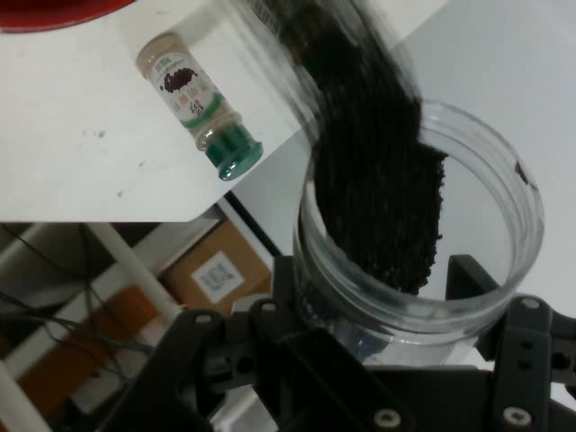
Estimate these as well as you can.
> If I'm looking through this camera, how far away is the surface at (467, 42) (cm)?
approx. 85.3 centimeters
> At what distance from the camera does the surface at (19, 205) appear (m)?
approx. 0.435 meters
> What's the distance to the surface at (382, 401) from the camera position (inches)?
approx. 3.8 inches
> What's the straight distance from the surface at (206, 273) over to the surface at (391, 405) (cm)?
approx. 129.1 centimeters
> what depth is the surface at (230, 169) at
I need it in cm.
approx. 36.5 centimeters
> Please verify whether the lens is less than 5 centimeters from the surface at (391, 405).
nope
